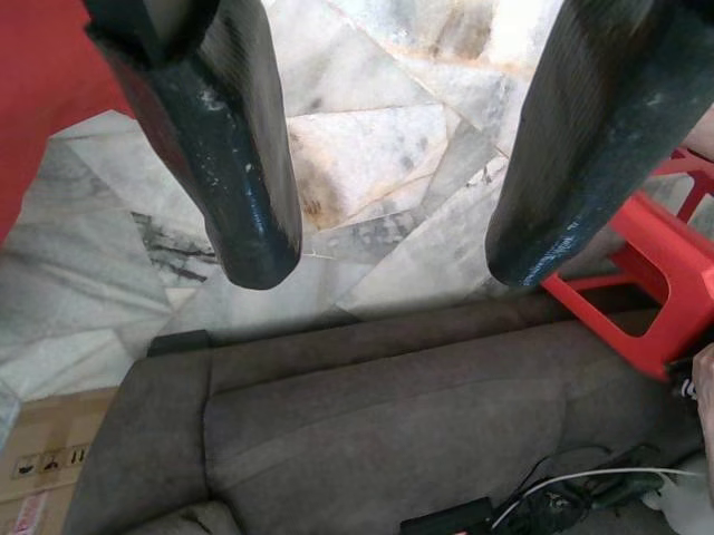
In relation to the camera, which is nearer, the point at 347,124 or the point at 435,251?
the point at 347,124

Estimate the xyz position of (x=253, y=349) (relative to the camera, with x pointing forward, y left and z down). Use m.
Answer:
(0.982, 0.236, 0.169)

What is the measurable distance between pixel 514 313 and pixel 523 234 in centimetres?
103.7

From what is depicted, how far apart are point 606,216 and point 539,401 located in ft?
2.956

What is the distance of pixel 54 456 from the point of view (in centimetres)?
98.0

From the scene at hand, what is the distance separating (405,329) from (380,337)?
0.205ft

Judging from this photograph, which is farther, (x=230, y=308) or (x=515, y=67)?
(x=230, y=308)

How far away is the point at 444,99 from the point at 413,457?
68.3cm

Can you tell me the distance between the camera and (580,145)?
0.201ft

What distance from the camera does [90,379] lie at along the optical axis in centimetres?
108.8

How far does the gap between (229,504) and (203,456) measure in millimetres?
96

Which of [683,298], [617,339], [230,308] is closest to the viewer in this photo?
[683,298]

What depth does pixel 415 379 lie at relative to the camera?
0.877 m

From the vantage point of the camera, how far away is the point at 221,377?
924 millimetres

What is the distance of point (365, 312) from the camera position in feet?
3.774

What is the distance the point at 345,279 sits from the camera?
1066mm

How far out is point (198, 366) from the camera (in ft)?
3.106

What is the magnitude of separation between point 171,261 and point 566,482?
3.381ft

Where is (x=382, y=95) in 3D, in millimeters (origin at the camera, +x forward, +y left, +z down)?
(808, -41, -330)

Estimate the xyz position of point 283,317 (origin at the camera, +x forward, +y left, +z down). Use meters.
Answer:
(1.100, 0.189, 0.108)

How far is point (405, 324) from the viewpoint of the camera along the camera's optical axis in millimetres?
1031

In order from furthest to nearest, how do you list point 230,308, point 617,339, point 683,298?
point 230,308, point 617,339, point 683,298
